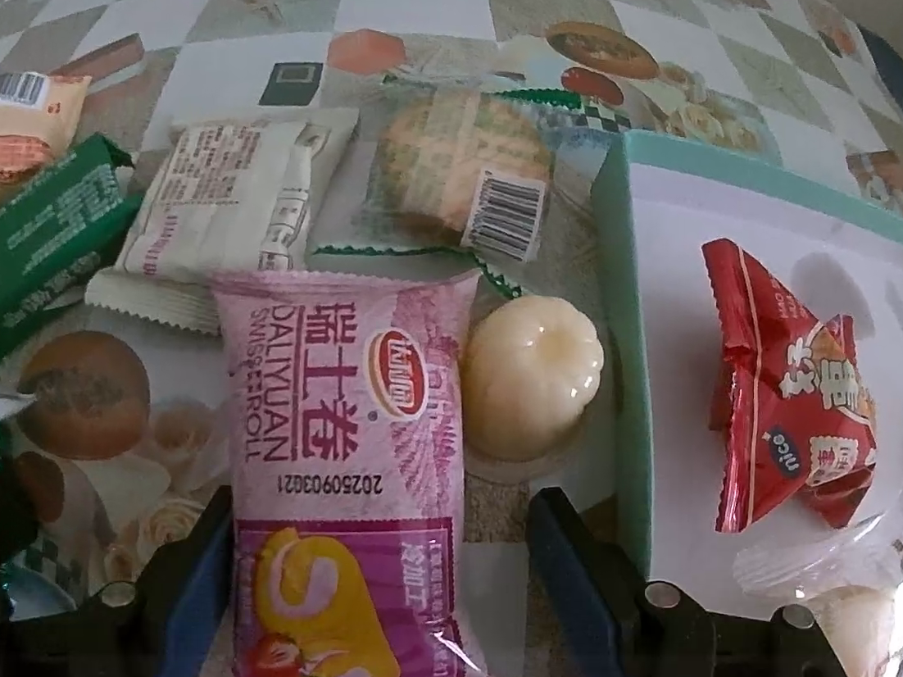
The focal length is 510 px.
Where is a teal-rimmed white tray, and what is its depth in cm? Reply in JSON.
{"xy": [631, 307], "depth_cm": 11.3}
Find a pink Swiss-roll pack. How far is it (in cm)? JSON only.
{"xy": [342, 454], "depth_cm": 9.4}
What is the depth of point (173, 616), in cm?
6.8
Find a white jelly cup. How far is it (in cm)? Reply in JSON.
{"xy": [531, 374], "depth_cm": 10.0}
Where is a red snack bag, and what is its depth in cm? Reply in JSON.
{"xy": [786, 389], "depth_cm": 9.6}
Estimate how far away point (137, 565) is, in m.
0.119
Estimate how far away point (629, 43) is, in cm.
18.3
